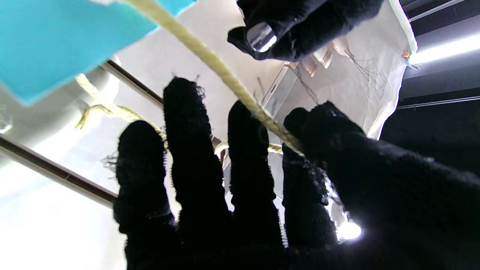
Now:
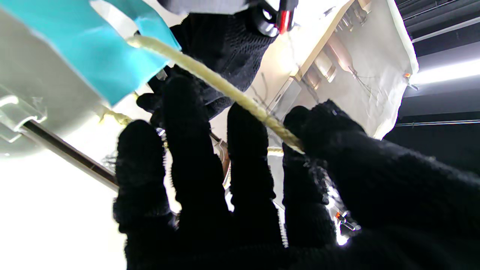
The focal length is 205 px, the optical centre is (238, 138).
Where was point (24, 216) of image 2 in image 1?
[19, 229]
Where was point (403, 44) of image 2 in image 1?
[400, 24]
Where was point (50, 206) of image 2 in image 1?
[45, 217]
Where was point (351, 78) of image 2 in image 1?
[349, 63]
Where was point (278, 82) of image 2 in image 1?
[273, 72]
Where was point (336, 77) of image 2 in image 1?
[332, 62]
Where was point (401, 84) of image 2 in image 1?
[401, 65]
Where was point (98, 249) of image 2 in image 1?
[99, 257]
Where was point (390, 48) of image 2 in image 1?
[386, 28]
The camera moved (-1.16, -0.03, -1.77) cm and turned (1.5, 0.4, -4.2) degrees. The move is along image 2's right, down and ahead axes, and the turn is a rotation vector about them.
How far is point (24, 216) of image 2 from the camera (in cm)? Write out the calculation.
Match in image 1: (19, 229)
Lens distortion: too large to triangulate
Depth by eye ≈ 37.3 cm
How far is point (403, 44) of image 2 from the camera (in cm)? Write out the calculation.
Match in image 1: (400, 24)
Lens distortion: small
Corrected for the turn = (400, 24) rotated by (-1.5, -0.4, 4.2) degrees = (403, 43)
Parallax in y = 43 - 44 = -1 px, too small to triangulate
Depth by eye ≈ 97.9 cm
